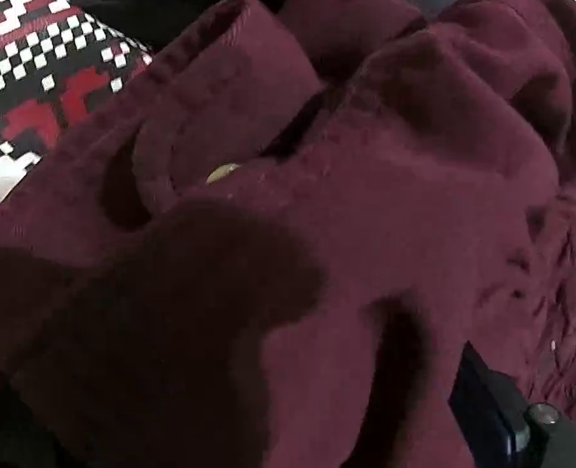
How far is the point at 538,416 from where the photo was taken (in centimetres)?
6.4

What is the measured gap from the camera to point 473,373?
3.23 inches

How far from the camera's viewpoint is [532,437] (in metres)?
0.062

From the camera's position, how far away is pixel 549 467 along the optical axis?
50 millimetres
